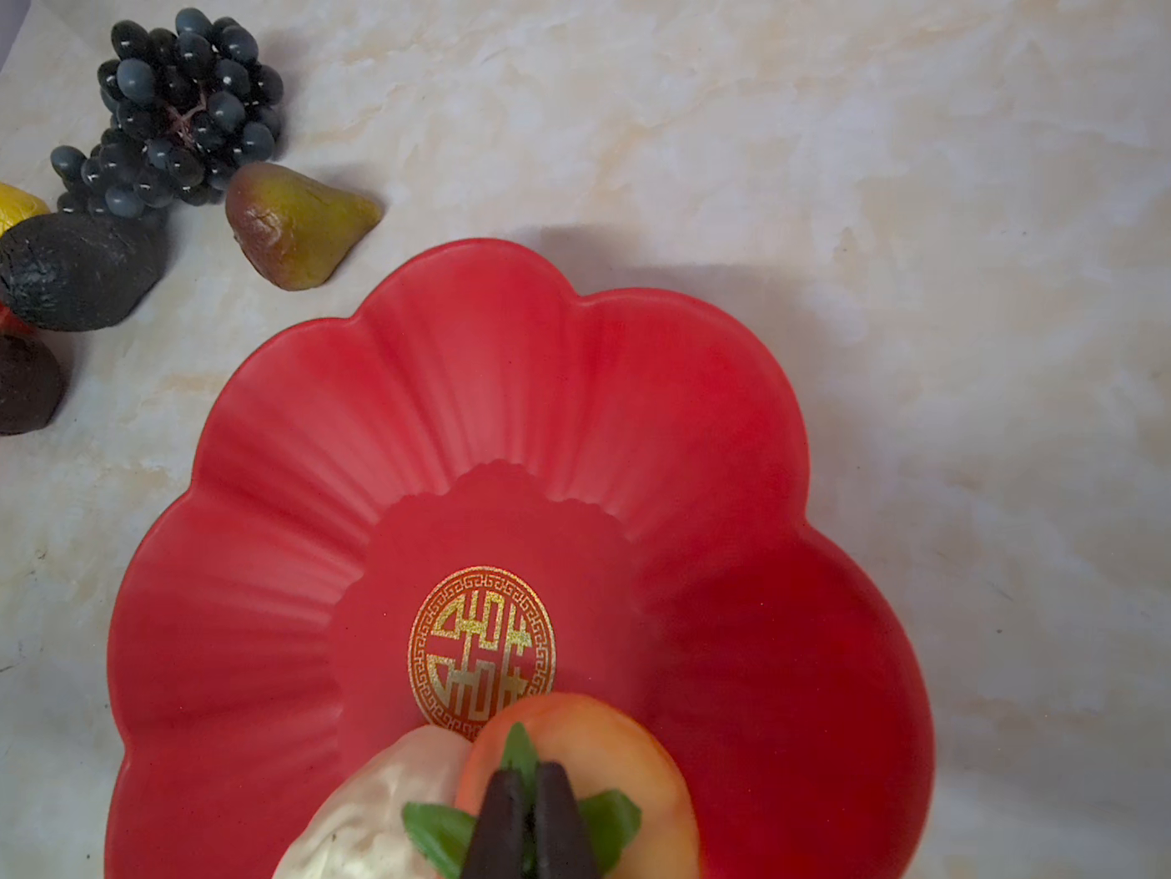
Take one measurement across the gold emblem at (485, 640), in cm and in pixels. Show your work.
Real size ≈ 6.0 cm
Edges: (412, 688), (542, 605)
Apparent size = √((542 - 412)² + (688 - 605)²) = 154 px
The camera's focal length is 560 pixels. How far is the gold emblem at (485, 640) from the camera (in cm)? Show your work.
Distance = focal length × real size / apparent size = 560 × 6.0 / 154 = 21.8 cm
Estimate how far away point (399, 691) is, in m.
0.22
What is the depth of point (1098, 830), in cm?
14.3
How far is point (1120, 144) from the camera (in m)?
0.18
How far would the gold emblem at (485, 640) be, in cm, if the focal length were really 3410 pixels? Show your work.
Distance = focal length × real size / apparent size = 3410 × 6.0 / 154 = 132.9 cm
